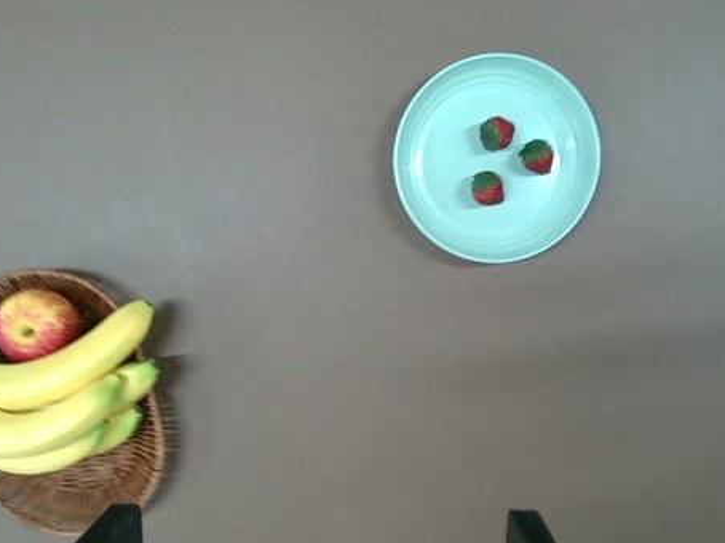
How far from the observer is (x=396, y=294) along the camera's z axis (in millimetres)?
632

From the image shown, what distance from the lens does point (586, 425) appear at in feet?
2.078

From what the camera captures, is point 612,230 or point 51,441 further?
point 612,230

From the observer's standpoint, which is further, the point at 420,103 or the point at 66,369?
the point at 420,103

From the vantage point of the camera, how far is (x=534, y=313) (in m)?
0.630

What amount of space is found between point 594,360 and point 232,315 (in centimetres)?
37.6

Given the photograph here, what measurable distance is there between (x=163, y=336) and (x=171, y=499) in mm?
176

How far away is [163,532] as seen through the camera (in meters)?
0.649

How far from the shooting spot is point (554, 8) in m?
0.618

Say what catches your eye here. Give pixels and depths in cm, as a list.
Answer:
- plate (447, 214): 62.3 cm
- basket (74, 497): 63.9 cm

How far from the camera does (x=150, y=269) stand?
0.635 m

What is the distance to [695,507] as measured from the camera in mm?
634

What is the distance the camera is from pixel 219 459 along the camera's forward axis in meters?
0.644

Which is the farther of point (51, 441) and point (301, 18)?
point (301, 18)

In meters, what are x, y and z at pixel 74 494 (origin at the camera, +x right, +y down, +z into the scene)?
(-0.306, 0.237, 0.641)

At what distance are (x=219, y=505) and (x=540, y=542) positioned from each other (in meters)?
0.586

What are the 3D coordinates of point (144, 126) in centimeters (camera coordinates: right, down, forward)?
(-21.8, -14.4, 62.9)

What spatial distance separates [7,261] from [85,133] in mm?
155
